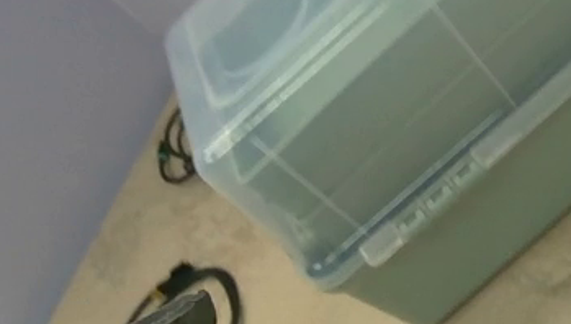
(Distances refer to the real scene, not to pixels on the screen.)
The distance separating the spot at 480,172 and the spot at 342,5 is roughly 0.114 m.
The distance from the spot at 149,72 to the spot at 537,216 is 0.723 m.
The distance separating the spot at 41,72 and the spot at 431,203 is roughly 0.690 m.
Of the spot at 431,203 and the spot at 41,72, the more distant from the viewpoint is the spot at 41,72.
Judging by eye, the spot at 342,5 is 0.366 m from the camera.
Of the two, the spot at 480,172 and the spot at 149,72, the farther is the spot at 149,72.
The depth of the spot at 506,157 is 0.381 m.
